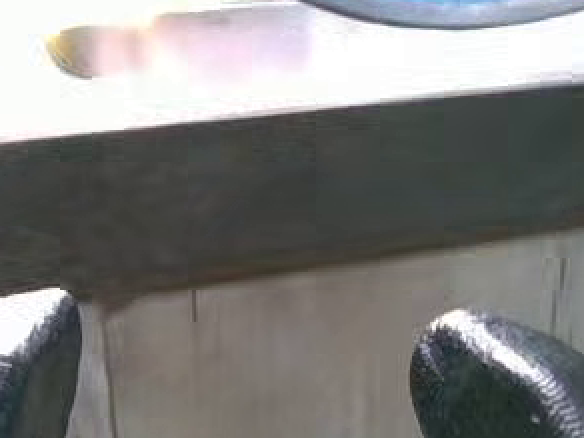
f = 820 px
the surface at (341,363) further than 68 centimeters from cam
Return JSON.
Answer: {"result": false}
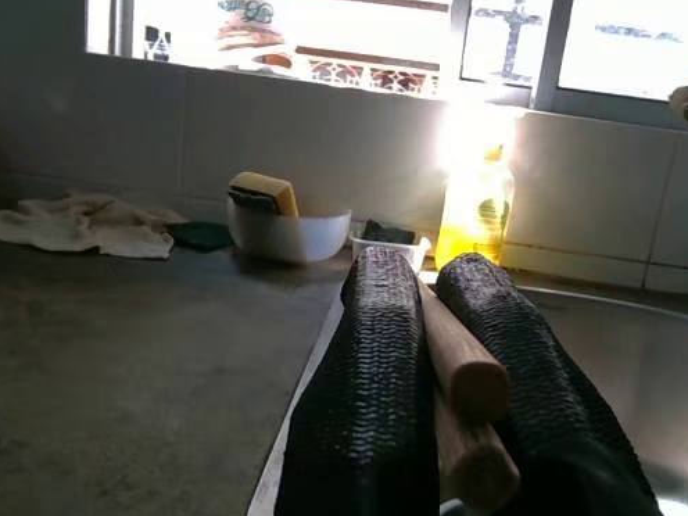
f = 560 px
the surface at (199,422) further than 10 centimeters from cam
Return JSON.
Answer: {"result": true}
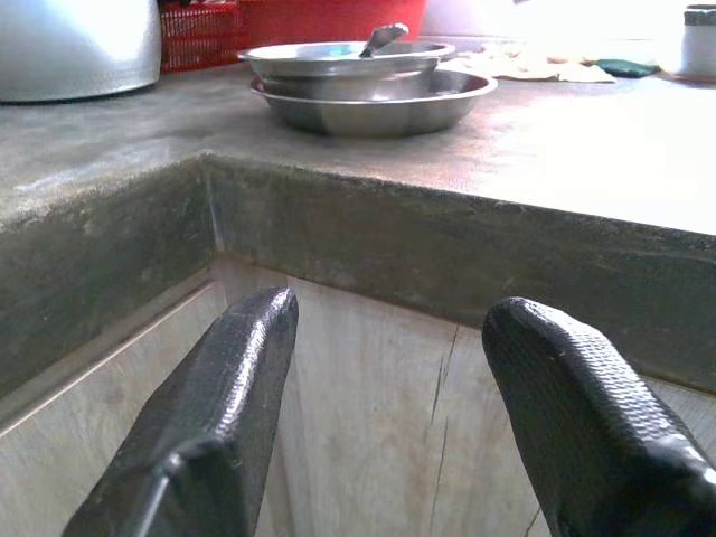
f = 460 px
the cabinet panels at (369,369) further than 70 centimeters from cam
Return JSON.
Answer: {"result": false}
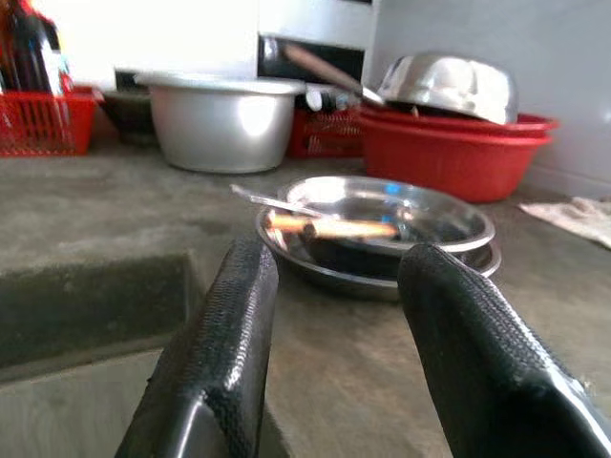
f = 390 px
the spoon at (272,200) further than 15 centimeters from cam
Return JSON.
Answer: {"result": true}
